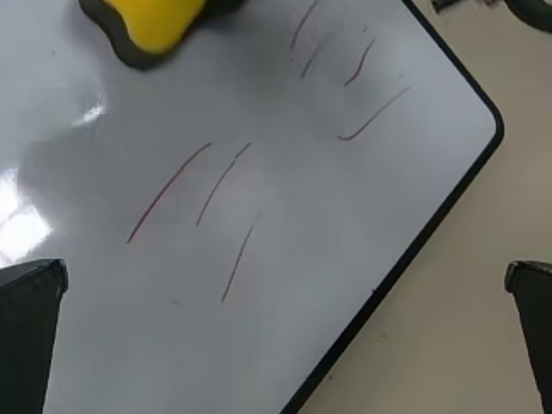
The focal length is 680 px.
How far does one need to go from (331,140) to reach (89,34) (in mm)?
108

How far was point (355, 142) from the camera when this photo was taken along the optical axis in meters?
0.29

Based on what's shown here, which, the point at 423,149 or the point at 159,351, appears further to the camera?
the point at 423,149

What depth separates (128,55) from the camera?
23.6 centimetres

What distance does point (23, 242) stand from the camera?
0.21 m

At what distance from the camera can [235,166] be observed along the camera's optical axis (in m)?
0.26

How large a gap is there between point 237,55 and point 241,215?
0.217 feet

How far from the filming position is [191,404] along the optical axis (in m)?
0.22

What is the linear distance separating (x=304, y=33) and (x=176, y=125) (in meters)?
0.08

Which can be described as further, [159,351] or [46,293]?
[159,351]

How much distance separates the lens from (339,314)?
0.27m

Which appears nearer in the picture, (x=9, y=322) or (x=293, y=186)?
(x=9, y=322)

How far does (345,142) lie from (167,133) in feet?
0.27

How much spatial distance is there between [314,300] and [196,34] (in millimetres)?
113

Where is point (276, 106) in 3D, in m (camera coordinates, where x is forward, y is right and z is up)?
(0.276, 0.000, 0.041)

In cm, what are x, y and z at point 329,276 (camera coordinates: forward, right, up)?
(26.8, 2.1, -2.8)

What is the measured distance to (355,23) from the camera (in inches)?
12.27

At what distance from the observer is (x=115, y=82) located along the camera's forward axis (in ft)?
0.78

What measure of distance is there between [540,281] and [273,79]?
196mm

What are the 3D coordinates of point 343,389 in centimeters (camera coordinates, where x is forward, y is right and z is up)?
(24.7, 2.4, -6.7)

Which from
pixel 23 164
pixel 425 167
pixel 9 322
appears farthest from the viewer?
pixel 425 167

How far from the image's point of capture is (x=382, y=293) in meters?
0.28

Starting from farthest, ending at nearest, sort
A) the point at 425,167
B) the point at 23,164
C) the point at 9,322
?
the point at 425,167 > the point at 23,164 > the point at 9,322
